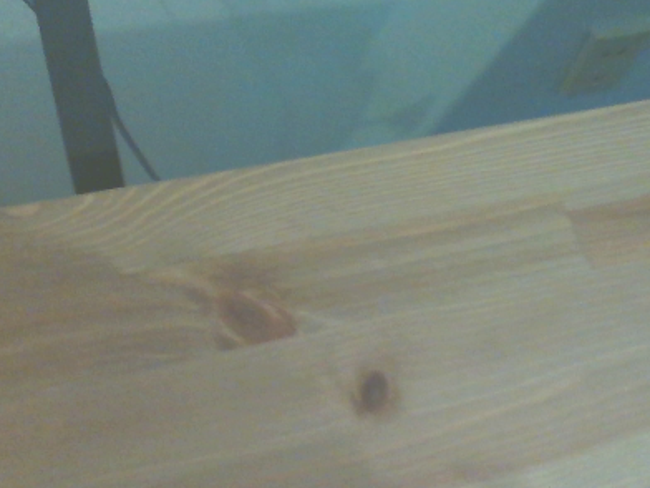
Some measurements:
### Guess how far the point at (592,347) is from the lens. Give it in cm. No need to be exact.
The camera is 47 cm from the point at (592,347).

### Who's closer to the camera, the point at (209,168) or the point at (237,248)?
It looks like the point at (237,248) is nearer.

### is the point at (491,78) behind the point at (450,203) depth-wise
yes

### Say the depth of the point at (412,286). Give it in cm. No need to be exact.
47 cm from the camera.

